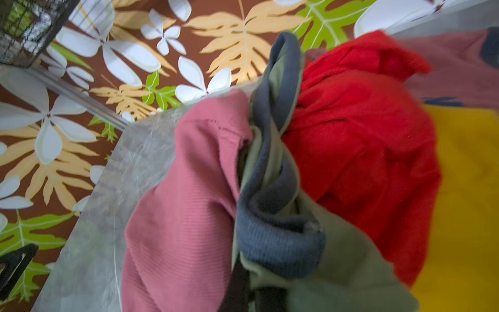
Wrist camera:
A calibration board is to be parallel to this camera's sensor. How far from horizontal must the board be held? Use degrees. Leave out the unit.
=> 41
